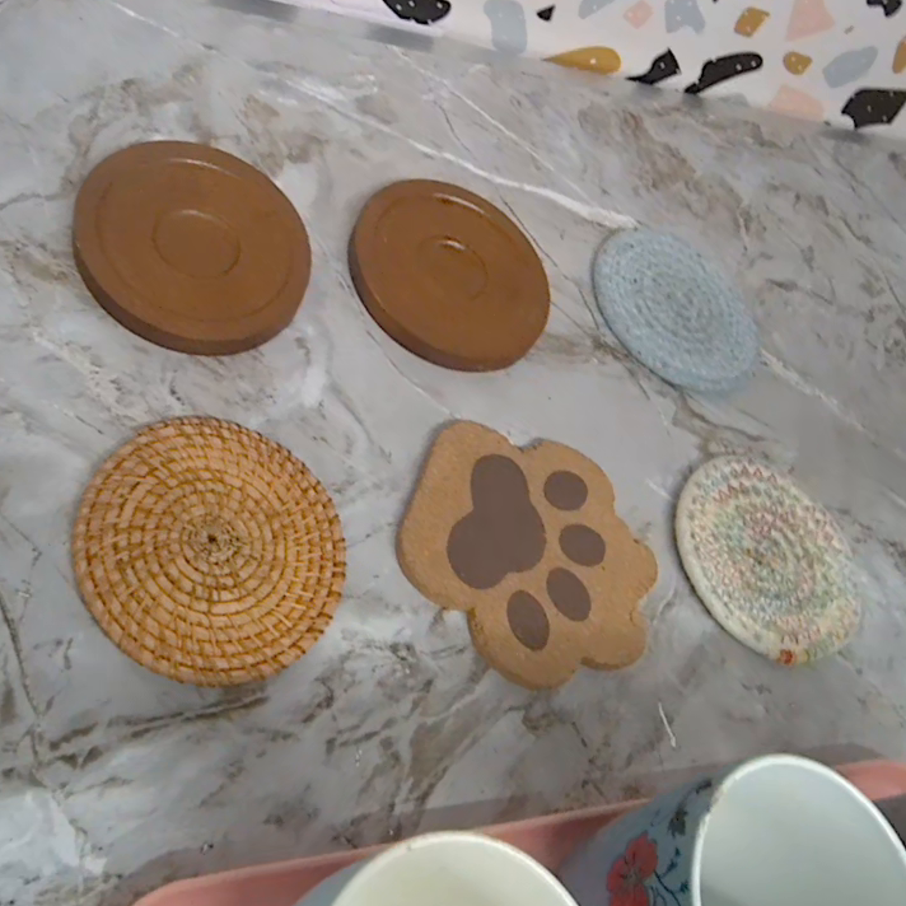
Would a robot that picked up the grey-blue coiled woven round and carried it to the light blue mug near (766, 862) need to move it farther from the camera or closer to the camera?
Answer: closer
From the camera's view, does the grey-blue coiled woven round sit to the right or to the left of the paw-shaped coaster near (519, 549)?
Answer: right
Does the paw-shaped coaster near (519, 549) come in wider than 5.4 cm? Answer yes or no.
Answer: yes
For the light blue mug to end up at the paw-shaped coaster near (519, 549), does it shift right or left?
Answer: left
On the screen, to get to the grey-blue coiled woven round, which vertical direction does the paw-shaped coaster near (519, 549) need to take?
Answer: up
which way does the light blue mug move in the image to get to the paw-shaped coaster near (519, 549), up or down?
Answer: up
